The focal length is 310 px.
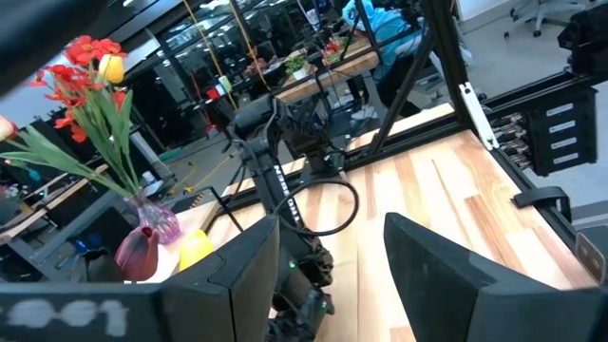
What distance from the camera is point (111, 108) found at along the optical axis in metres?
0.484

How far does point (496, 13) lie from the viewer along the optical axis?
415.5cm

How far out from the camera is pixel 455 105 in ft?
2.281

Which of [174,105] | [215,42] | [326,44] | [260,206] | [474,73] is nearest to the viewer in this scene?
[260,206]

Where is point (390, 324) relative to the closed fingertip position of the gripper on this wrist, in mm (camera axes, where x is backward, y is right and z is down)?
(-296, 103, 181)

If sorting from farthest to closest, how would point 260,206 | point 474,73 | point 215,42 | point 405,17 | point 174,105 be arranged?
point 174,105 → point 215,42 → point 474,73 → point 405,17 → point 260,206

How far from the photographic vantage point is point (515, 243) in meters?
0.419

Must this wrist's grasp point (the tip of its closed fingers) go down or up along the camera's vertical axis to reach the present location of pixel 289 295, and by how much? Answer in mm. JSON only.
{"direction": "down", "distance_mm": 123}

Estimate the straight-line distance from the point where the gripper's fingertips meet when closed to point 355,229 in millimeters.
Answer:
504

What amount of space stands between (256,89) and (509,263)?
4488 millimetres

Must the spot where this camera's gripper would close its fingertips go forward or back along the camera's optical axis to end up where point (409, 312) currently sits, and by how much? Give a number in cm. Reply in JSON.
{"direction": "back", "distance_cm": 2.3}

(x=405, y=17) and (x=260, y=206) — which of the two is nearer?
(x=260, y=206)

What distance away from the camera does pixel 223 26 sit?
178.66 inches

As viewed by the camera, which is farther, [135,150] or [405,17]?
[135,150]

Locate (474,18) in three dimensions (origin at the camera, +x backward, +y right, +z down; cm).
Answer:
(-423.0, 234.3, -215.8)

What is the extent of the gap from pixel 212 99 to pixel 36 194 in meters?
2.453

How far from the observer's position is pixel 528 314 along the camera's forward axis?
0.147ft

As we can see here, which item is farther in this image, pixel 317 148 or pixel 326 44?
pixel 326 44

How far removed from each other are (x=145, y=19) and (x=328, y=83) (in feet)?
13.875

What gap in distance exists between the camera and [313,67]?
209.2 cm

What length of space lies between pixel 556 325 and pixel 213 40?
5.235 metres

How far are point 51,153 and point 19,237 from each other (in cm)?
336.5

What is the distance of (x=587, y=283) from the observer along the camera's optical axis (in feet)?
1.113

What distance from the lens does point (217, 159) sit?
15.600 feet

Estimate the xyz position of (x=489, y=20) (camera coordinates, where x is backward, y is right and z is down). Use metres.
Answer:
(-4.223, 2.551, -2.129)

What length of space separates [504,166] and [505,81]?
8.854 feet

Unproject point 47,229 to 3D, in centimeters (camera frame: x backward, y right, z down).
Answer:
(-305.8, -259.3, 55.9)
